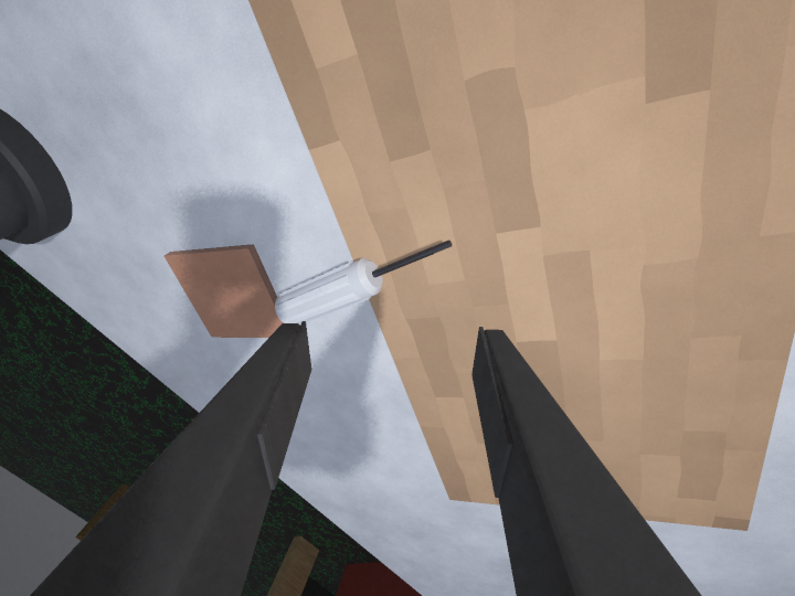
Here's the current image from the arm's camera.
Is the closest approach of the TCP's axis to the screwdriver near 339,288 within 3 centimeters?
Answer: no
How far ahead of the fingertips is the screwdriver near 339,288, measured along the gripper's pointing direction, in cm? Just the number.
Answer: 10.6
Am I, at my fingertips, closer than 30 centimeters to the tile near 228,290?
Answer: yes
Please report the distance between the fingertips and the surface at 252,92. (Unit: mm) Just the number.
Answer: 157
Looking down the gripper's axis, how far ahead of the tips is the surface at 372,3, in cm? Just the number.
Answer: 11.3
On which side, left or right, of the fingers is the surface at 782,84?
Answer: right
